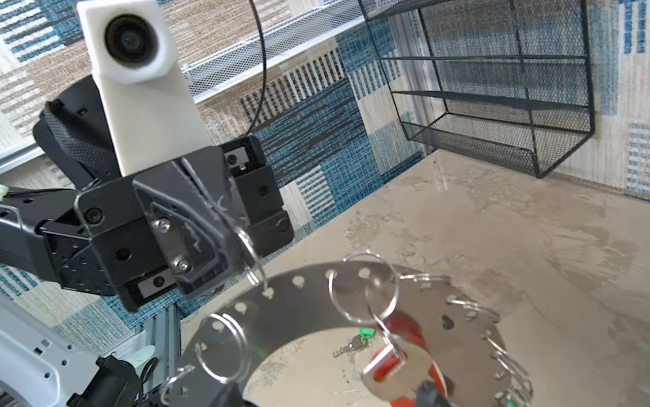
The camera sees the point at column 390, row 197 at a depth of 76.7 cm.
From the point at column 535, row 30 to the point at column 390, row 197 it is 38.6 cm.
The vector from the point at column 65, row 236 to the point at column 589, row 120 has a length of 65.2 cm.
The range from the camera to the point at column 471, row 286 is 48.8 cm.
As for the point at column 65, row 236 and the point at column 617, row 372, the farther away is the point at column 617, row 372.
